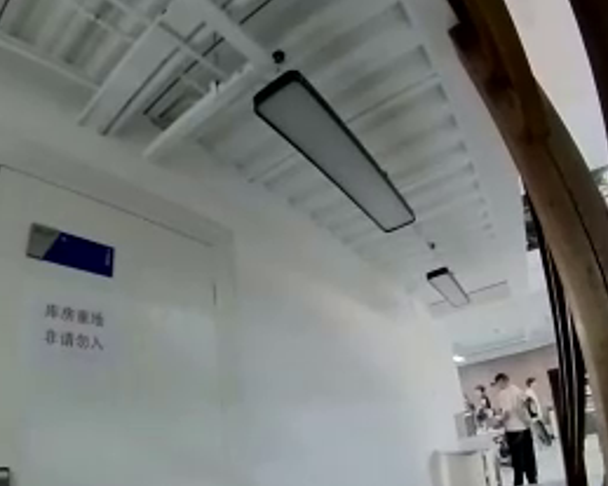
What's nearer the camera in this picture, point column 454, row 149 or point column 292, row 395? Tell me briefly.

Going with point column 292, row 395.

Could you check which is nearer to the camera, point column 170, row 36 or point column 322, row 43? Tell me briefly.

Point column 170, row 36 is closer.

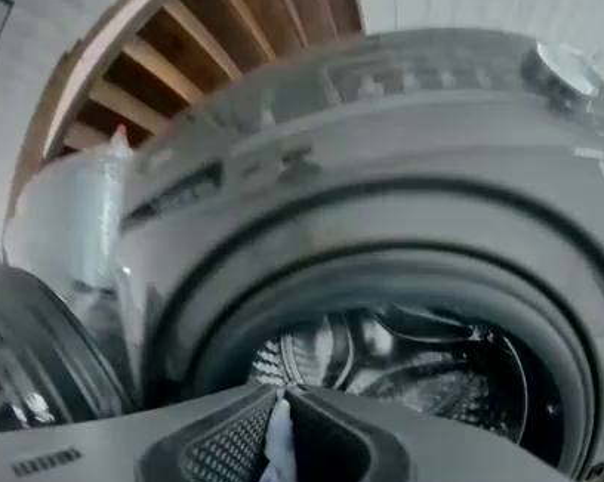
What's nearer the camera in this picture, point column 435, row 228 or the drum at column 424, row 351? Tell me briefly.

Going with point column 435, row 228.

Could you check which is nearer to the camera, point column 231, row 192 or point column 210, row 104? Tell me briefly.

Point column 231, row 192 is closer.

